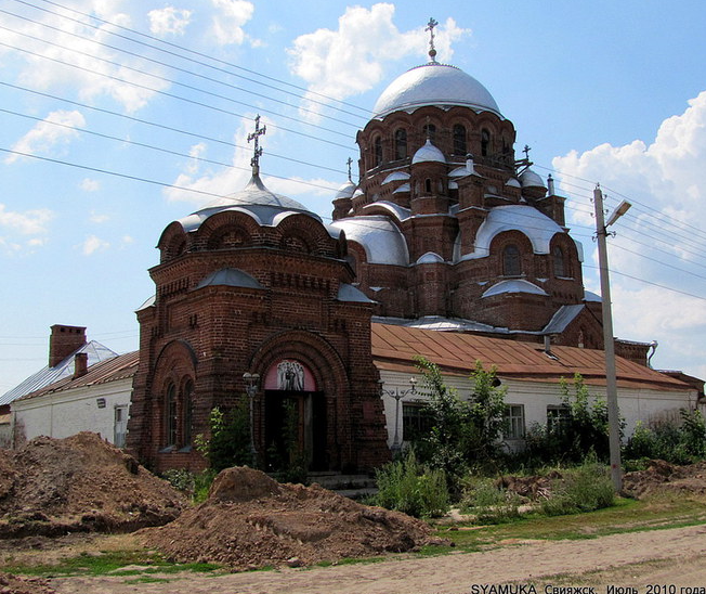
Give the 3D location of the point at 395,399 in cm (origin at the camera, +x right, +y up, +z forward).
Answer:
(104, -249, 1966)

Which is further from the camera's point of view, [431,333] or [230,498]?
[431,333]

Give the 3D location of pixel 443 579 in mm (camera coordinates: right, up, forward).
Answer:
(897, -2797, 8032)

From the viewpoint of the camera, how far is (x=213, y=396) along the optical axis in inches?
636

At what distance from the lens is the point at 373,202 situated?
42.0m

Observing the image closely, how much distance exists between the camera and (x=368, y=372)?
18.3m

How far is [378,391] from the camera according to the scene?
725 inches

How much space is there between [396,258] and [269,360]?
21.7 m

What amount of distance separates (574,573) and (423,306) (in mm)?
29442

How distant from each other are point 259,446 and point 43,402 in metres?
12.5

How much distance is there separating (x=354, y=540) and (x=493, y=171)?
32919 millimetres

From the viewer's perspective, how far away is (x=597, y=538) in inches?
430

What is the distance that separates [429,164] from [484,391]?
69.3 ft

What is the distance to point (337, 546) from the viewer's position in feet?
32.1

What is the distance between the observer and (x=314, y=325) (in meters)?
17.8

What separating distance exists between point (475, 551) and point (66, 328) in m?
32.2

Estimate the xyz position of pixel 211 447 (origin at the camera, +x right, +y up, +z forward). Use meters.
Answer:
(-2.74, -2.91, 15.72)

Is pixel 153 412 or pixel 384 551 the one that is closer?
pixel 384 551

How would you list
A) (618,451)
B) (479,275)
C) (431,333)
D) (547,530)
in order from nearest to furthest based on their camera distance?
(547,530) < (618,451) < (431,333) < (479,275)

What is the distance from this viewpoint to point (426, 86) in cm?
4244

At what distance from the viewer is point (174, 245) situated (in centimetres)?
1884

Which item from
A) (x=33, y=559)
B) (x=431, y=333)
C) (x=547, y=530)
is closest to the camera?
(x=33, y=559)

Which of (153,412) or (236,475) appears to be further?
(153,412)
